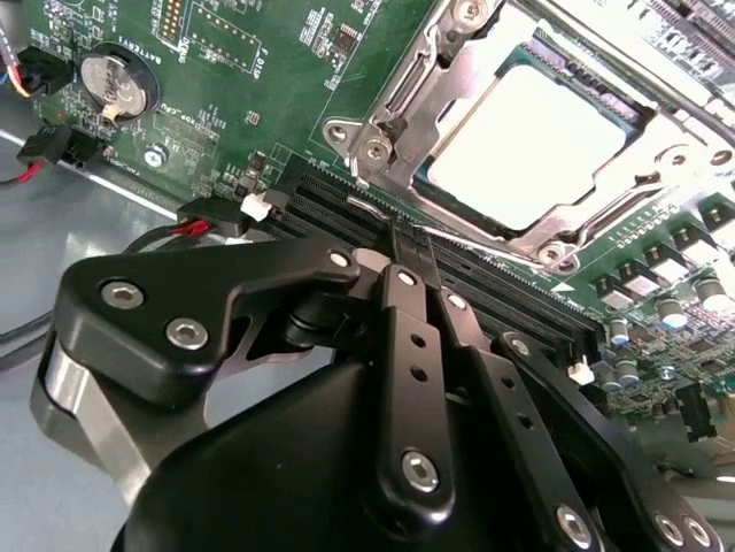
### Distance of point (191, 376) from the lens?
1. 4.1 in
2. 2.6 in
2. 2.6 in

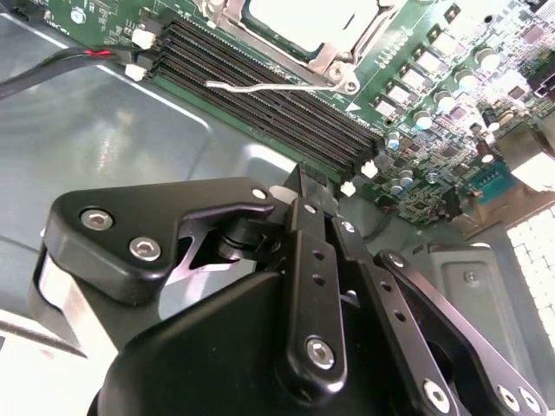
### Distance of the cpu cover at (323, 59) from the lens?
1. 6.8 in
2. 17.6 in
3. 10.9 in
1. 6.8 in

